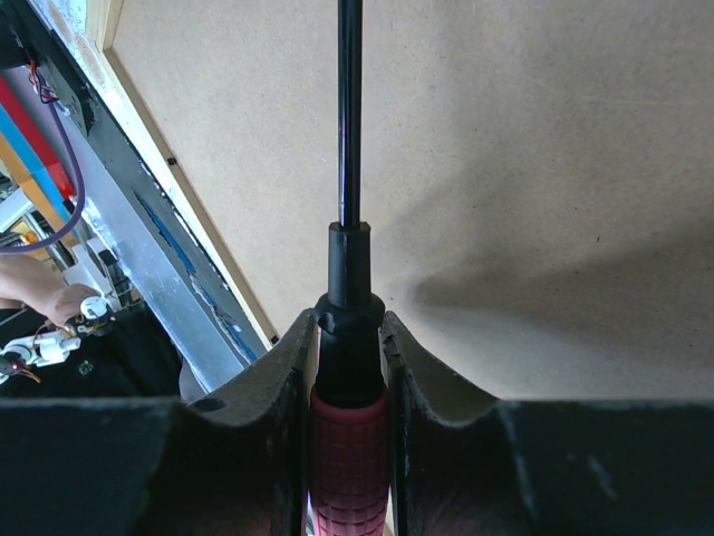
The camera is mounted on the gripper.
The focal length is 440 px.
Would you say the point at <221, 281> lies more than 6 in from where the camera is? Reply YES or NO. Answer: YES
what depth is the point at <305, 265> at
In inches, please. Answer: 8 in.
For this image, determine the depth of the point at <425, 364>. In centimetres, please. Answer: I'd estimate 10 cm.
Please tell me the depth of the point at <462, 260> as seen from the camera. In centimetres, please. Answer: That's 12 cm.
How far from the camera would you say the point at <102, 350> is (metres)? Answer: The depth is 1.06 m.
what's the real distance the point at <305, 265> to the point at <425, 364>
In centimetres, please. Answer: About 11 cm.
